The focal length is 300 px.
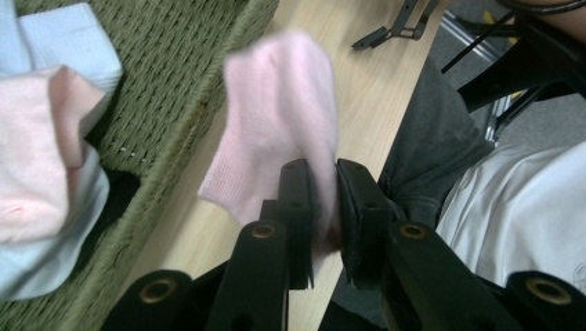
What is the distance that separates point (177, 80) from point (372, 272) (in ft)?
0.813

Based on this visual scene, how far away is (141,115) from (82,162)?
0.064m

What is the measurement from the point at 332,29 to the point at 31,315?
0.372 metres

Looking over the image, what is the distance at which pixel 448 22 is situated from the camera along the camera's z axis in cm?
128.7

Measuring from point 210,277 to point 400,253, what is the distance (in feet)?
0.137

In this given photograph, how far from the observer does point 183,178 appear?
0.268m

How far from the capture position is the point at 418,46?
374mm

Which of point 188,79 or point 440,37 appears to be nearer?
point 188,79

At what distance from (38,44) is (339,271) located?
0.327m

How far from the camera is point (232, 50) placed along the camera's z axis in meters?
0.177

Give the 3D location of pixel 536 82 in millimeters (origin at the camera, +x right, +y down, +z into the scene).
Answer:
(391, -135, 477)

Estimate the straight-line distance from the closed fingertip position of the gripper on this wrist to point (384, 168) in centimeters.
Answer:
38.4

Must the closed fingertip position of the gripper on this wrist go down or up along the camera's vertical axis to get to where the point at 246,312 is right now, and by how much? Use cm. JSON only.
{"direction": "down", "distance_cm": 1.7}

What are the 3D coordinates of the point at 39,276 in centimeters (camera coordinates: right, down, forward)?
(-17.0, 7.4, 20.0)

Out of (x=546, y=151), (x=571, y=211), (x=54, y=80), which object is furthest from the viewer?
(x=546, y=151)

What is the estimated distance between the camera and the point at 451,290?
2.11 inches

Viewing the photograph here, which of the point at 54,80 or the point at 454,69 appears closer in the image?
the point at 54,80

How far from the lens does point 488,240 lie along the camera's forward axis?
37.2 centimetres

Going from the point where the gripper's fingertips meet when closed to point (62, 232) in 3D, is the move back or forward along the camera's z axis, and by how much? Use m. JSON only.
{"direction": "forward", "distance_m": 0.079}

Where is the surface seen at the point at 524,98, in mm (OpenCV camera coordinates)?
(982, -286, 1262)

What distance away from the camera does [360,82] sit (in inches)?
13.44

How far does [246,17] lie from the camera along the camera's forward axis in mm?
175

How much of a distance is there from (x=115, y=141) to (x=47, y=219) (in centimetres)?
8.4

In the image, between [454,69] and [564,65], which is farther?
[454,69]

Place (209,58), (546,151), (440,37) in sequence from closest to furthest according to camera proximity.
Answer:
(209,58)
(546,151)
(440,37)

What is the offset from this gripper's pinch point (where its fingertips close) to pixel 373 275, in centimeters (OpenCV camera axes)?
(1.3, 2.3, -3.1)

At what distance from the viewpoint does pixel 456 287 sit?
0.054m
